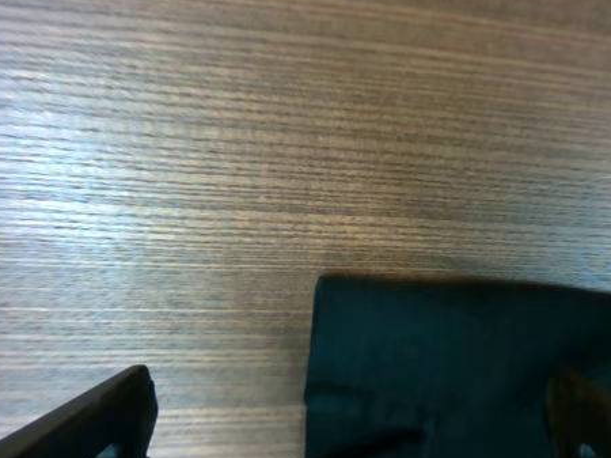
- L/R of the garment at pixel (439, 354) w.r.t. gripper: right
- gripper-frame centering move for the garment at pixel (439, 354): 3.3 centimeters to the right, then 4.0 centimeters down
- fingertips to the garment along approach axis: 5.6 centimeters
